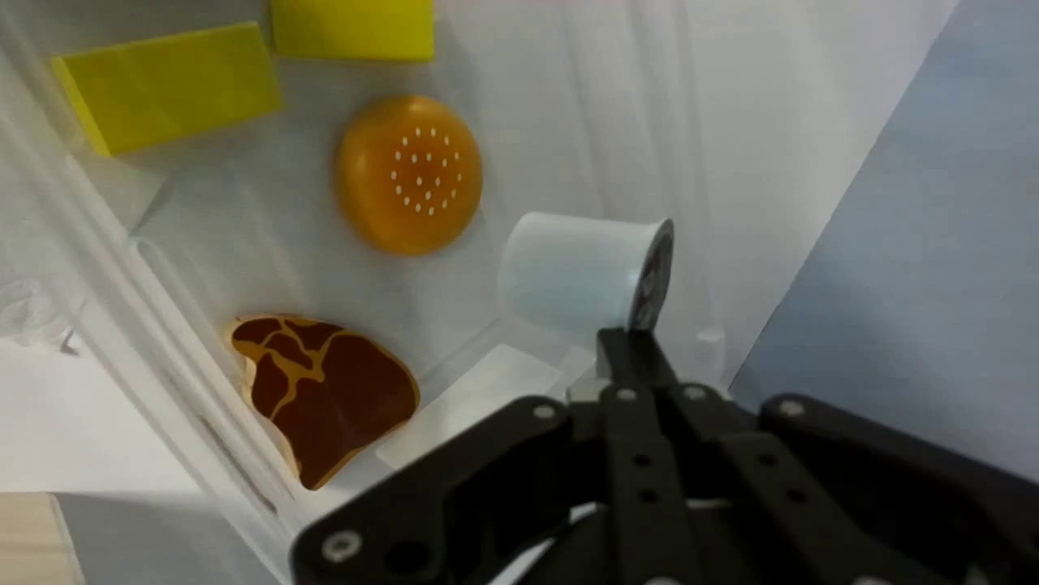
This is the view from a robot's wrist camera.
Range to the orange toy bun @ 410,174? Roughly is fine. Its depth is about 25 centimeters.
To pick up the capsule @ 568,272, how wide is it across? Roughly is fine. Close to 5 centimeters.
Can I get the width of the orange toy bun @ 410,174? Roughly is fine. My estimate is 7 centimeters.
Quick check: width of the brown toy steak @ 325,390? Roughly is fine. Something like 5 centimeters.
